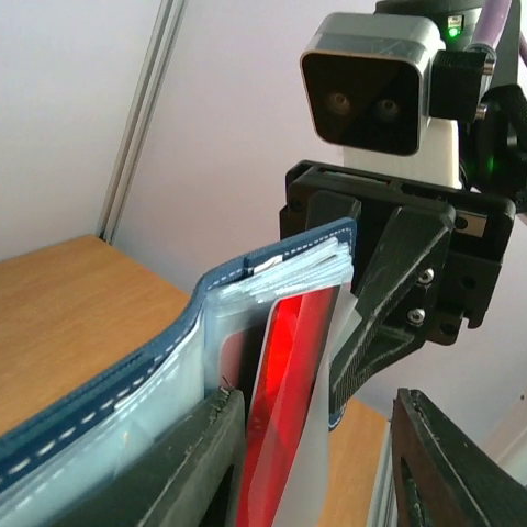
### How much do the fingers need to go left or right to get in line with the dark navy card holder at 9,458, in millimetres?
To line the gripper up with the dark navy card holder at 9,458, it needs to move 36 millimetres left.

